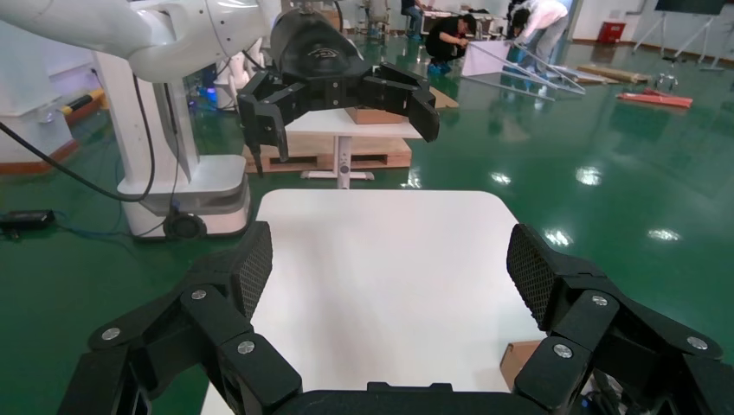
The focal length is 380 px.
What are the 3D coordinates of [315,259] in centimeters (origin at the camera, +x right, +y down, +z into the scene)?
(-9.6, 8.6, 67.3)

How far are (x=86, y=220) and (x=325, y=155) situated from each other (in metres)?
1.259

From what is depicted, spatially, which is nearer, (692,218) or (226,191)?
(226,191)

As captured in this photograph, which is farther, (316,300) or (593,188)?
(593,188)

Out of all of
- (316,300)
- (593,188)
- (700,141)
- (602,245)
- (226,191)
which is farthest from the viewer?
(700,141)

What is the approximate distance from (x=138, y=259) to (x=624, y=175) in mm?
2784

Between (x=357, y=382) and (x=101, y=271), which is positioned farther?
(x=101, y=271)

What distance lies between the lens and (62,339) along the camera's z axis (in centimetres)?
128.3

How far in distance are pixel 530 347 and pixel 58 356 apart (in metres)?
1.473

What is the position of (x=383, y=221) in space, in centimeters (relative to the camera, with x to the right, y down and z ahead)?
(2.8, 2.1, 76.9)

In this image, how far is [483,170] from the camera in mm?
2439

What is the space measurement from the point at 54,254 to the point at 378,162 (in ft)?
5.708

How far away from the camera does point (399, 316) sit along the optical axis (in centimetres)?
57.1

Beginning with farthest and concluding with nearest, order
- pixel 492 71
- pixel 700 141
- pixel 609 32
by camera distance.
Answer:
pixel 609 32
pixel 492 71
pixel 700 141

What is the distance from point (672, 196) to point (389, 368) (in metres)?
2.476

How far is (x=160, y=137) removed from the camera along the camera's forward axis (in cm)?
128.7

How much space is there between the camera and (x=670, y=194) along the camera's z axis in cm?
223.4

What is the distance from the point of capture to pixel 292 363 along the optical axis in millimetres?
504

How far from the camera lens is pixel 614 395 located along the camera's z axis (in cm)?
44.1

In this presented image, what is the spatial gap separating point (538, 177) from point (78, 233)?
2.532 m

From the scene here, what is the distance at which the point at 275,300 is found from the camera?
1.943 feet

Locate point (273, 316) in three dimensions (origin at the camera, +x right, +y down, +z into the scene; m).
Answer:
(-0.144, 0.159, 0.567)

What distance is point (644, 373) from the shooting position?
0.094 m
